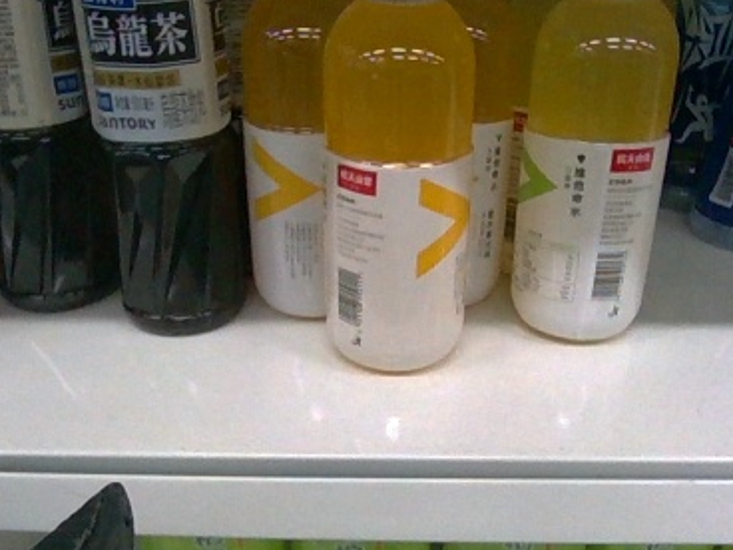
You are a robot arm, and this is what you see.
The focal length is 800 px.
**Question:** pointing line of jaws within 2 centimetres of the bottle at (399, 66)
Reply YES or NO.
**Answer:** YES

**Question:** How far into the scene is the bottle at (399, 66), counting from the camera? Round it. Don't use digits.
**Answer:** Thirty-one centimetres

